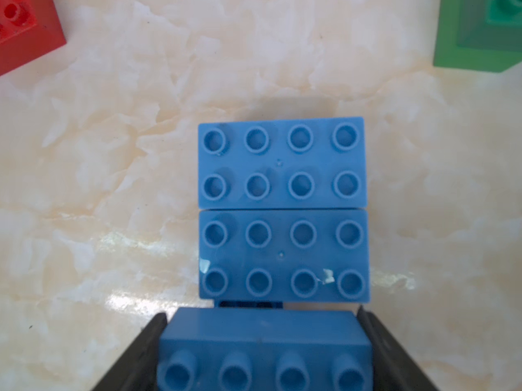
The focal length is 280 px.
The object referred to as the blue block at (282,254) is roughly six centimetres long.
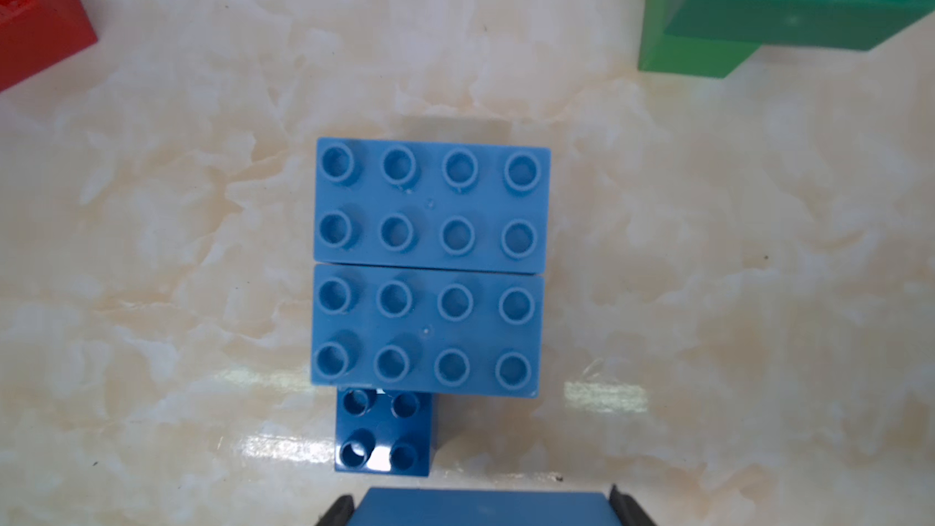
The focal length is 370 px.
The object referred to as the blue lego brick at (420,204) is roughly six centimetres long.
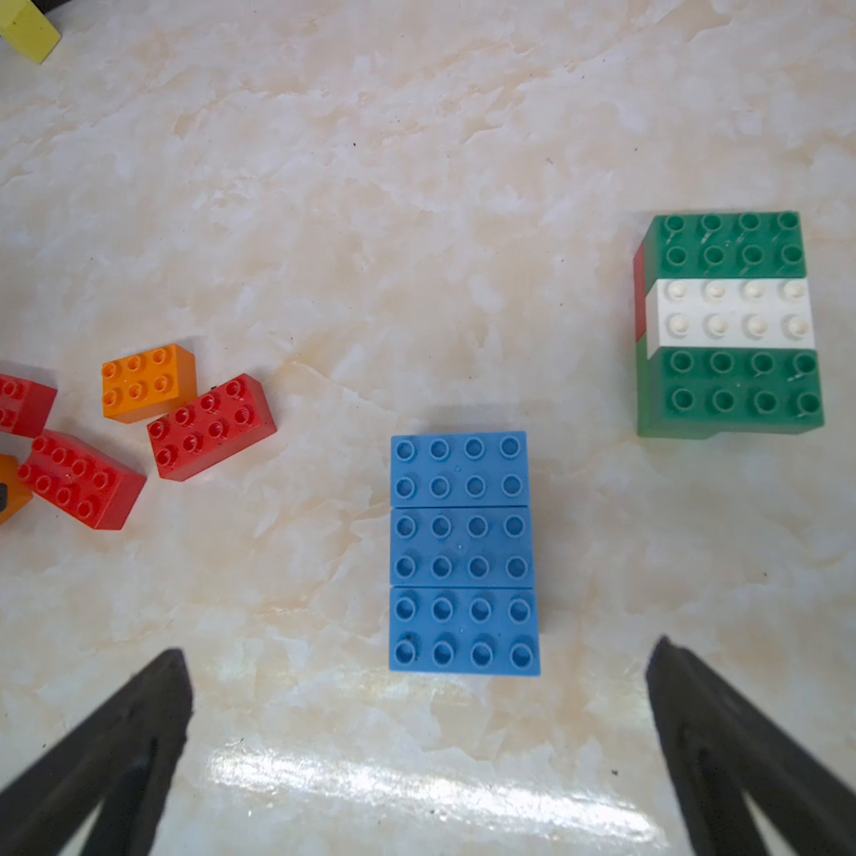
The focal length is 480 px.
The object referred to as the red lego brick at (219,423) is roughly seven centimetres long.
